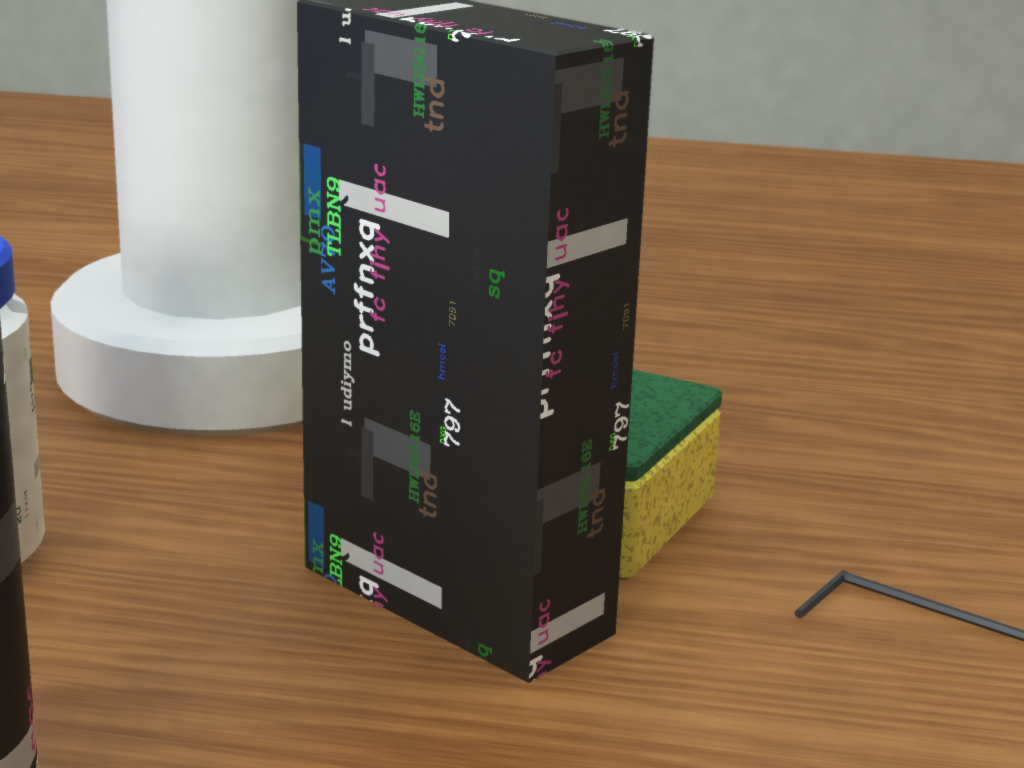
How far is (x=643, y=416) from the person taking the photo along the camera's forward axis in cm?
51.5

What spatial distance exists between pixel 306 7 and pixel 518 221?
85 mm

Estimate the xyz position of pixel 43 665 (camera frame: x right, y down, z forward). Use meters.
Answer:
(-0.123, 0.074, 0.445)

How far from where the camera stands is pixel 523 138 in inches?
15.55

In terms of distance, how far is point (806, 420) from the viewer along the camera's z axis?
0.61 meters

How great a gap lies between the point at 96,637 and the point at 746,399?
272 mm

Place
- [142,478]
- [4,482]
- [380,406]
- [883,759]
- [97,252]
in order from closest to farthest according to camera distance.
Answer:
[4,482] → [883,759] → [380,406] → [142,478] → [97,252]

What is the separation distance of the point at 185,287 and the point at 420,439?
17.4 centimetres

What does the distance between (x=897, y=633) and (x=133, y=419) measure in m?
0.27

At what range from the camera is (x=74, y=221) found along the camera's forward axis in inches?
32.04

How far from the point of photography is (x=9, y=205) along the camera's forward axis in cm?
83.5

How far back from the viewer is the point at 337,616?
47.3 centimetres

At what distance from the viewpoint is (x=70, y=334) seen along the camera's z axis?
58.9cm

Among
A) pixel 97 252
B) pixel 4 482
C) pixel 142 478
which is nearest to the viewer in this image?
pixel 4 482

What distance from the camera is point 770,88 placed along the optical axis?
344.7 centimetres

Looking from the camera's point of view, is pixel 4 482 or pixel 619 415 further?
pixel 619 415

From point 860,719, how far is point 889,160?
0.60m

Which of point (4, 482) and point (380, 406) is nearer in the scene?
point (4, 482)

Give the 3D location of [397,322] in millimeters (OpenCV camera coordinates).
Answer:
(-30, -16, 442)

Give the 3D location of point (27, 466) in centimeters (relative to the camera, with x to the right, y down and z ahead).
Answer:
(-13.7, 2.3, 48.0)

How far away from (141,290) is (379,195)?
191 mm

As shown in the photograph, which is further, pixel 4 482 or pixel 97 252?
pixel 97 252

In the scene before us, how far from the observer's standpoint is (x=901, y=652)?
465mm
